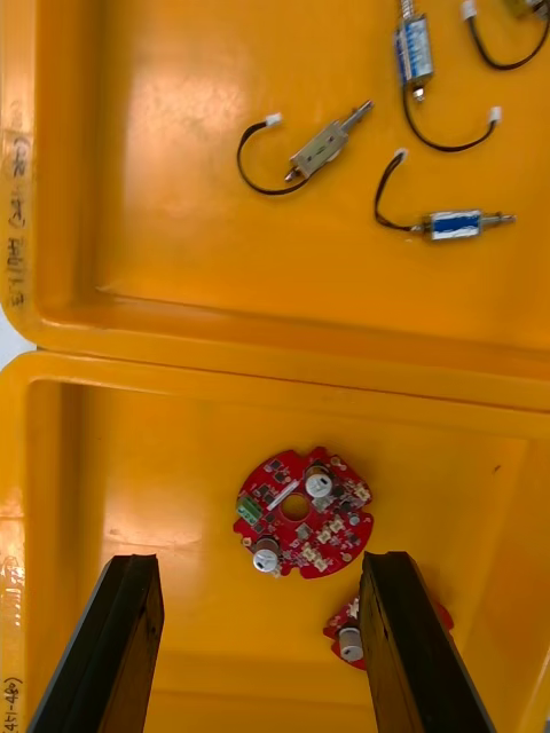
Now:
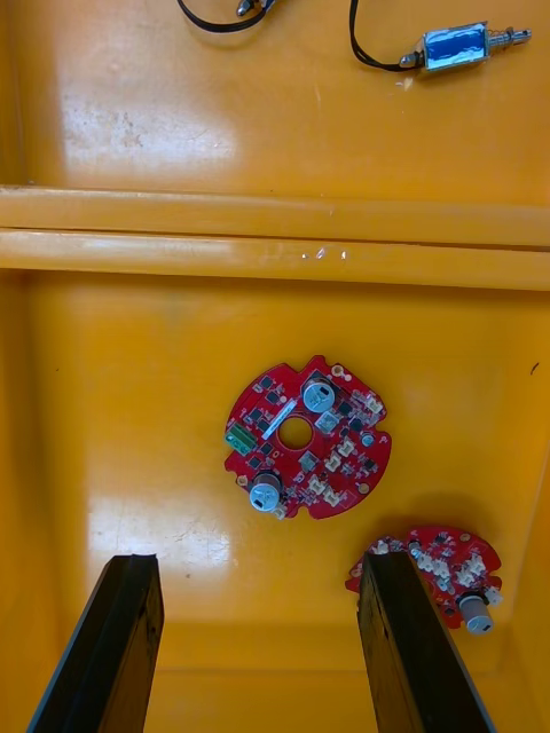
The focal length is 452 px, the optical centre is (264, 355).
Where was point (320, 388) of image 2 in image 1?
[320, 479]
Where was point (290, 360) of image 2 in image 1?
[296, 447]
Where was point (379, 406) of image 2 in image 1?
[367, 493]
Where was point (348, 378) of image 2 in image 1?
[344, 468]
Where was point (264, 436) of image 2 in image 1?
[268, 508]
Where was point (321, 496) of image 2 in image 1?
[311, 562]
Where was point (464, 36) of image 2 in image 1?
[464, 217]
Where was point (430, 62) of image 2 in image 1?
[435, 234]
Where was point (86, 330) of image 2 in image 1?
[128, 409]
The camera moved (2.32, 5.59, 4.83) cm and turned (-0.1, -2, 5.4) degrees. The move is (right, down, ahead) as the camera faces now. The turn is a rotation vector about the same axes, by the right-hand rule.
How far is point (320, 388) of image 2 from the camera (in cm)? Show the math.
Same point in image 1: (320, 479)
Lens distortion: small
Without the rotation = (320, 479) rotated by (0.1, 2, -5.4) degrees = (348, 472)
Disparity in y = 472 - 388 = 84 px
Pixels from centre = 472 - 355 = 117 px
Depth = (focal length * move down - pixels from centre * move ahead) / disparity = (452 * 5.59 - 117 * 4.83) / 84 = (2526.68 - 565.11) / 84 = 1961.57 / 84 = 23.4 cm
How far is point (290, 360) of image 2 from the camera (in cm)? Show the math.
Same point in image 1: (296, 447)
Lens distortion: small
Without the rotation = (296, 447) rotated by (0.1, 2, -5.4) degrees = (320, 442)
Disparity in y = 442 - 360 = 82 px
Pixels from centre = 442 - 355 = 87 px
Depth = (focal length * move down - pixels from centre * move ahead) / disparity = (452 * 5.59 - 87 * 4.83) / 82 = (2526.68 - 420.21) / 82 = 2106.47 / 82 = 25.7 cm
